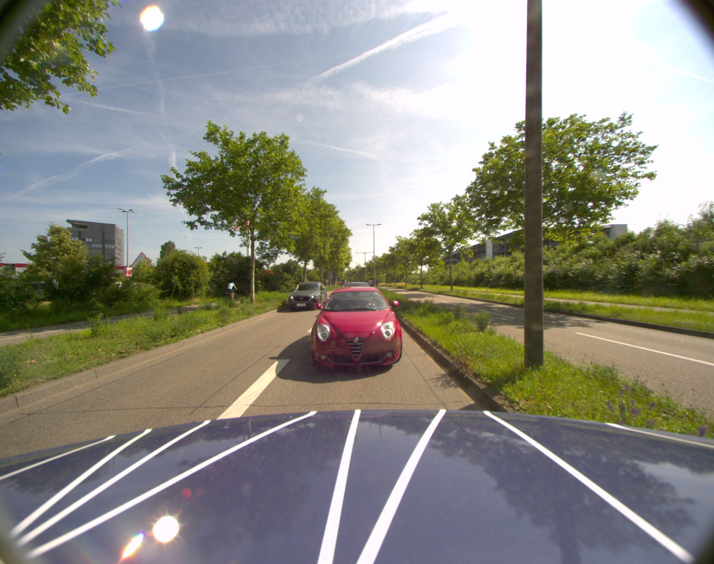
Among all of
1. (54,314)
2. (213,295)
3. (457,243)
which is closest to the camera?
(54,314)

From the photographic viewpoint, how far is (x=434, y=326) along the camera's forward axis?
7.49 metres

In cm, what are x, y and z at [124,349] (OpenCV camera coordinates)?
(-555, 153, 595)

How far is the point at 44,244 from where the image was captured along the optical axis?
17764 mm

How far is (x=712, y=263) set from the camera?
15881 millimetres

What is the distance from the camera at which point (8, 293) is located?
31.5 ft

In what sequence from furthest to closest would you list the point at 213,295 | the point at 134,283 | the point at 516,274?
the point at 516,274
the point at 213,295
the point at 134,283

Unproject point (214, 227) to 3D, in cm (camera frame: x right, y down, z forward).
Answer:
(-892, -356, 1558)

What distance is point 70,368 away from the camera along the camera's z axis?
15.5 ft

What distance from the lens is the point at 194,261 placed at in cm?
1939

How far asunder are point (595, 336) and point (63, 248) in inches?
1181

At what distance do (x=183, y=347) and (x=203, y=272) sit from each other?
15304 millimetres

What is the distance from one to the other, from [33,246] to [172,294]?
9.41 meters

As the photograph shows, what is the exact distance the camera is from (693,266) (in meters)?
16.4

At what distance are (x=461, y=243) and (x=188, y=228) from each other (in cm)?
2909

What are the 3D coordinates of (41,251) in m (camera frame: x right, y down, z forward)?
(-22.21, -2.33, 17.58)

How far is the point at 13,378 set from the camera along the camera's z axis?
12.2 feet

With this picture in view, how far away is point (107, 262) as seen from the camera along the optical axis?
14.1 metres

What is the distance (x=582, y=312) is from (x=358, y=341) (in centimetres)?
1238

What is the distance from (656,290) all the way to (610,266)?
4.01m

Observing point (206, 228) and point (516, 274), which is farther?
point (516, 274)

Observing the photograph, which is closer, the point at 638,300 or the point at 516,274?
the point at 638,300

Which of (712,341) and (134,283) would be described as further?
(134,283)
